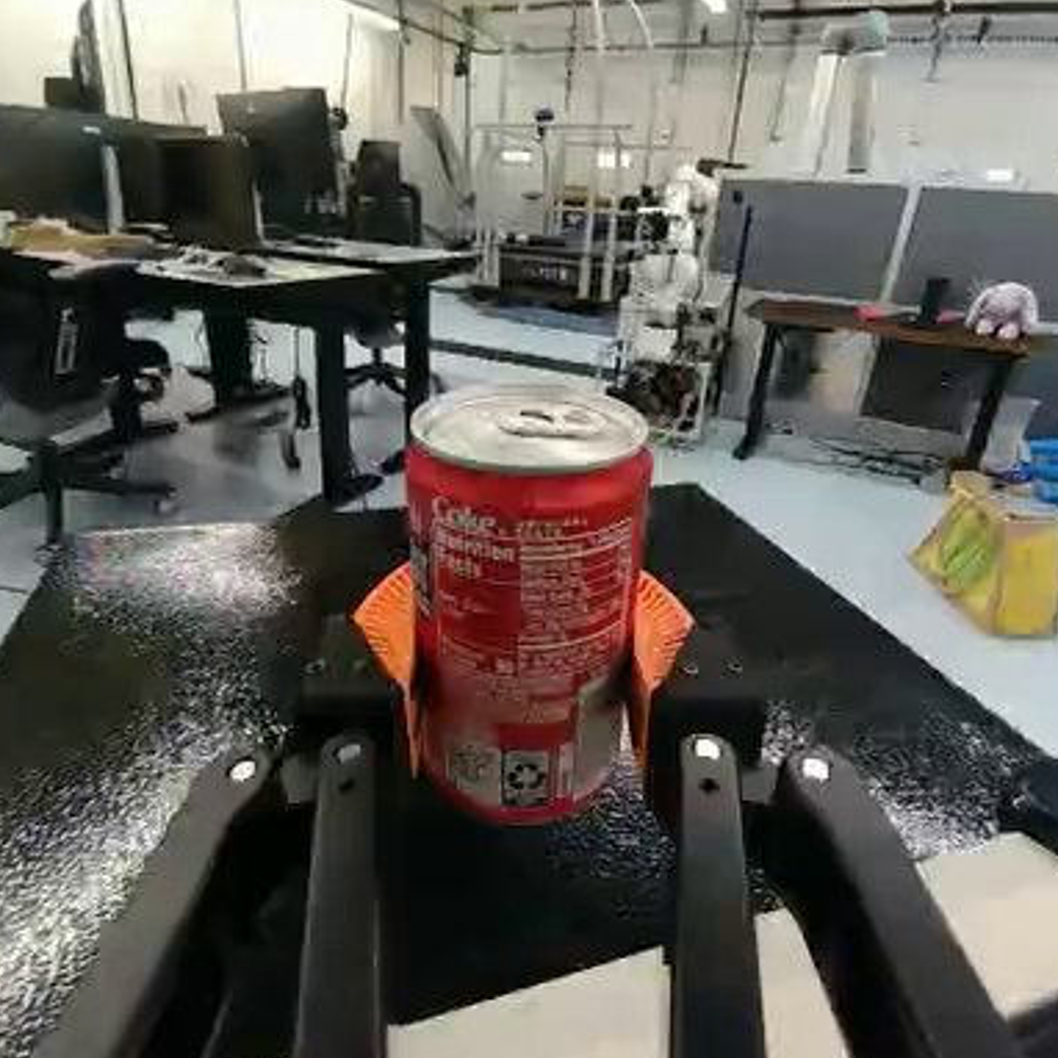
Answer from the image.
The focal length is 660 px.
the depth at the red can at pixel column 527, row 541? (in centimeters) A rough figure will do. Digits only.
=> 14
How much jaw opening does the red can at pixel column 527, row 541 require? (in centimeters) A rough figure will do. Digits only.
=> 5
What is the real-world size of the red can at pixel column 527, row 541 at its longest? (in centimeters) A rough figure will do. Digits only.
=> 11
